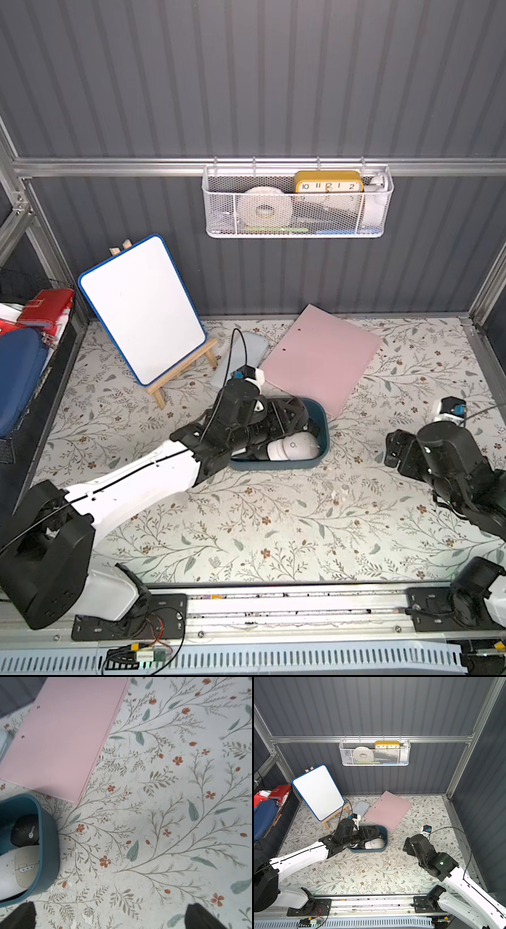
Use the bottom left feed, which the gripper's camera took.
Tell me the along-axis distance from the gripper's tips to the pink folder at [59, 738]. (Unit: m) Use a full sentence.
=> Looking down the gripper's axis, the fingertips are behind the pink folder at [59, 738] by 0.374 metres.
What vertical correction in the tool frame aligns the tool tip with the pink folder at [59, 738] in m? Use a full sentence.
=> Looking through the wrist camera, the vertical separation between the gripper's forward line and the pink folder at [59, 738] is 0.049 metres up.
How far are you from the white mouse at [7, 875]? Measure from the fingertips. (Unit: m) Use a full sentence.
=> The white mouse at [7, 875] lies roughly 0.229 metres from the fingertips.
From the wrist camera, does the storage box at [48, 848] show up left or right of the gripper? Use a full sentence.
=> Compared with the jaws, the storage box at [48, 848] is off to the left.
Where does the pink folder at [59, 738] sit, left or right, with respect to the gripper? Use a full sentence.
=> Compared with the jaws, the pink folder at [59, 738] is off to the left.
